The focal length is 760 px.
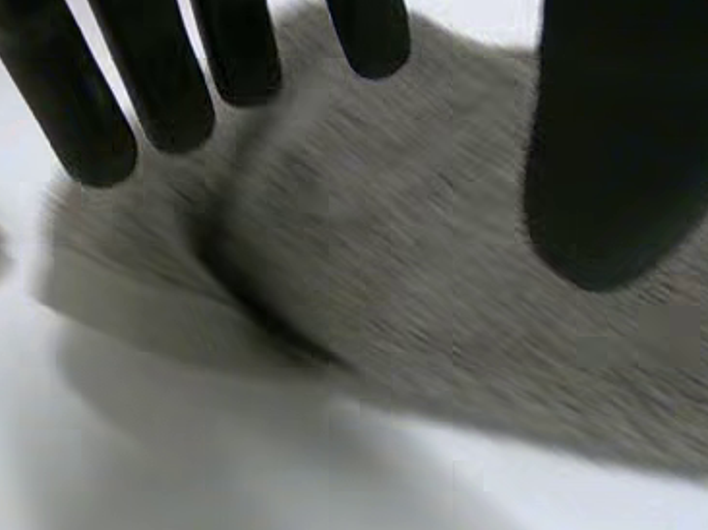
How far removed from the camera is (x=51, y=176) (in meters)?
0.363

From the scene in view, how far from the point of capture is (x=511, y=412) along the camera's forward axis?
0.710 feet

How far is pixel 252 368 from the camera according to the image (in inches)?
9.53

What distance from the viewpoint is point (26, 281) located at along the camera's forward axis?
0.300 metres

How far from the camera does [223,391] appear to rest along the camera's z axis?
238 mm

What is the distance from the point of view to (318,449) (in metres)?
0.219

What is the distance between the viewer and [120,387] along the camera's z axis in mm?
247

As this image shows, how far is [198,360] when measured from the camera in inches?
9.72
